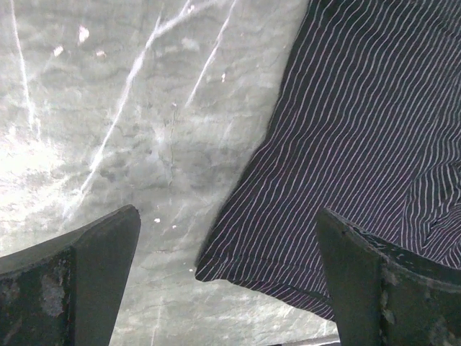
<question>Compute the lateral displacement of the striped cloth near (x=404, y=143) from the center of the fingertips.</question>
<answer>Best guess: 125 millimeters to the right.</answer>
